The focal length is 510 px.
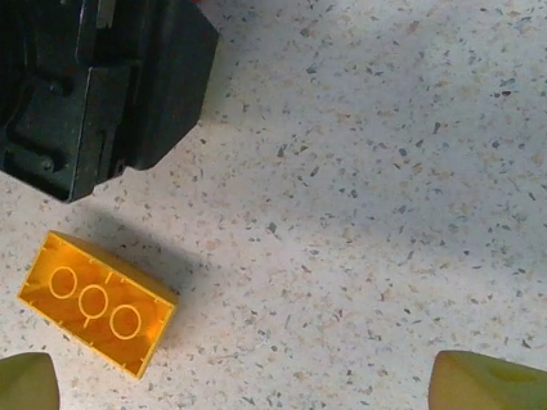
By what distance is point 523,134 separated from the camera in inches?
7.55

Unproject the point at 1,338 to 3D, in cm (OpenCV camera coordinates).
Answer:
(-12.5, 6.2, 22.4)

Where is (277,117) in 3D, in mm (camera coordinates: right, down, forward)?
(1, -37, 212)

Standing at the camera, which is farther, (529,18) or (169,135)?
(529,18)

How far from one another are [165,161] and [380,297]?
106 millimetres

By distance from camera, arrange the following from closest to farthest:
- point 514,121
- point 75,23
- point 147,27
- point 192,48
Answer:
point 75,23, point 147,27, point 192,48, point 514,121

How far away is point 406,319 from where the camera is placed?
19.1 centimetres

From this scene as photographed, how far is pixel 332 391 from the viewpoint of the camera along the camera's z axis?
7.61 inches

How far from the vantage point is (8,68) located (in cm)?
12.9

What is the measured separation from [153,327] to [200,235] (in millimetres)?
42

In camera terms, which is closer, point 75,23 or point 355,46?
point 75,23

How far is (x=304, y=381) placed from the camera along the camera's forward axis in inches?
7.70

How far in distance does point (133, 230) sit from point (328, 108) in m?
0.10

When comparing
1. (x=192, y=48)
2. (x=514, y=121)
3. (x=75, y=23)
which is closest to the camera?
(x=75, y=23)

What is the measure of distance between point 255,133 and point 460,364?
0.14 m

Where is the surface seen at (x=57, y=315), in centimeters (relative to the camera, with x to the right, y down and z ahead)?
(-8.7, 4.4, 19.7)

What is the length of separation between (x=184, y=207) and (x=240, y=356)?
0.07m

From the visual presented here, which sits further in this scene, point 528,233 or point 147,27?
point 528,233

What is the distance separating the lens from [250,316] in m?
0.20

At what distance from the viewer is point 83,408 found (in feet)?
0.69

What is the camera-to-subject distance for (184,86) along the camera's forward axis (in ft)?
0.57

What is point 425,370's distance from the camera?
188mm

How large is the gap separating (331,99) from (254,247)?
0.07 m
